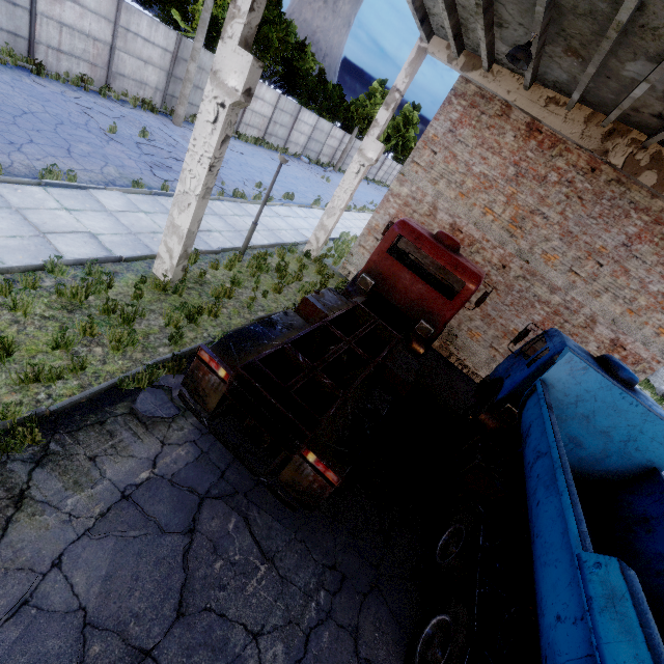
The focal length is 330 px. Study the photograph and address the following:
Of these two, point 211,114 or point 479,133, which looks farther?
point 479,133

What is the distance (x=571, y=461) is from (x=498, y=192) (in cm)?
833

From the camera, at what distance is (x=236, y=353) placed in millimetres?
5211

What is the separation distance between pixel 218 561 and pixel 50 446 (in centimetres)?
261

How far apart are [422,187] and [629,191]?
5.92 m

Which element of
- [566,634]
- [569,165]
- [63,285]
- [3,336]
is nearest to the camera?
[566,634]

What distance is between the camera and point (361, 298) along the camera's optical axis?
9469 mm

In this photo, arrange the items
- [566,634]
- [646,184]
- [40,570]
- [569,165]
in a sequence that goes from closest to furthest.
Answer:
1. [566,634]
2. [40,570]
3. [646,184]
4. [569,165]

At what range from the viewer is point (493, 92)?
984 cm

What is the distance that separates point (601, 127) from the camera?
29.2 feet

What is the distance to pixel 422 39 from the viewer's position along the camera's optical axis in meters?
10.1

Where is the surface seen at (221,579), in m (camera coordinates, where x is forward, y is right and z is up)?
(4.13, -1.37, -3.08)

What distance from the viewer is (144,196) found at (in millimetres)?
10375

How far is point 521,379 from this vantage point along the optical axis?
7.86m

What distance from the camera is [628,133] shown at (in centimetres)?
872

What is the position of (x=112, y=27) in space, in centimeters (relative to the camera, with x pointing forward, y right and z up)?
(1469, -971, 1347)

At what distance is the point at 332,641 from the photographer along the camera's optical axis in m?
4.26

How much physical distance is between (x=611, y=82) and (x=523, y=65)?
2.19 meters

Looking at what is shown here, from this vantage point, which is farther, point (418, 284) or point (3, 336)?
point (418, 284)

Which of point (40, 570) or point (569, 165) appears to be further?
point (569, 165)

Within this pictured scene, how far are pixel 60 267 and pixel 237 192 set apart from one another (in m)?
9.27

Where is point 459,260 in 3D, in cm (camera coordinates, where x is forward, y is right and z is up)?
(863, 330, 185)

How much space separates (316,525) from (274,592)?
3.76 ft
